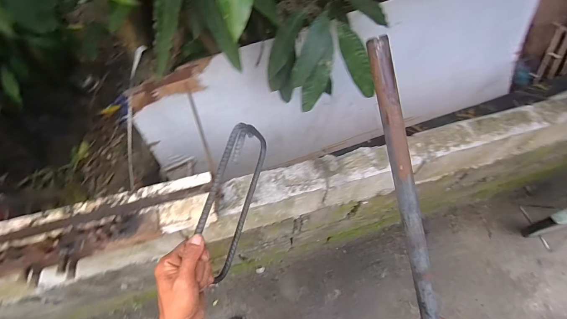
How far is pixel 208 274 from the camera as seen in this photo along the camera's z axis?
436 mm

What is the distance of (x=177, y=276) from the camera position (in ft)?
1.285

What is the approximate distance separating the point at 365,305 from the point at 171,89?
1239 mm

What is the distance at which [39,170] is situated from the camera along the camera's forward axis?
2.279m

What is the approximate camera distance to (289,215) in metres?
0.937

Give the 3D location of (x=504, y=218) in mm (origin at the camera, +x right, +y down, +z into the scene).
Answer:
(1134, 302, 1548)

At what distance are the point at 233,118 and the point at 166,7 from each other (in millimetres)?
771

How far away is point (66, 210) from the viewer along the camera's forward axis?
0.731 metres

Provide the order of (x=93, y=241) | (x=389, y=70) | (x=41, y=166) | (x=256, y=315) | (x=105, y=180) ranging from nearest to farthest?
(x=389, y=70)
(x=93, y=241)
(x=256, y=315)
(x=105, y=180)
(x=41, y=166)

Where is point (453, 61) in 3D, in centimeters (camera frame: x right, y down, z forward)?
(100.7, -58.1, 178.5)

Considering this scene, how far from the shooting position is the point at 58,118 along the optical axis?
2366mm

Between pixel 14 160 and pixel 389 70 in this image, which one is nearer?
pixel 389 70

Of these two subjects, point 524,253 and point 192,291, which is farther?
point 524,253

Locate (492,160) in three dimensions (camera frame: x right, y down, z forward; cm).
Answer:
(70.9, 0.4, 102.5)

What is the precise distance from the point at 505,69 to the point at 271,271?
171.2 centimetres

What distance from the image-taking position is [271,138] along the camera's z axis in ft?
5.005

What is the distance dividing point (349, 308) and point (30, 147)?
237.0 cm

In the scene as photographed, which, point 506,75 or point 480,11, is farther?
point 506,75

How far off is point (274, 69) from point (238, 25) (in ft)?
1.858

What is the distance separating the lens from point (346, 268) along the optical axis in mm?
1475

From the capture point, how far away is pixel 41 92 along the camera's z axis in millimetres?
2113

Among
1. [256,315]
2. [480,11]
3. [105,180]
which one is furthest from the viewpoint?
[105,180]

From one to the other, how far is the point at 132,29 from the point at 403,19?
1.533 metres
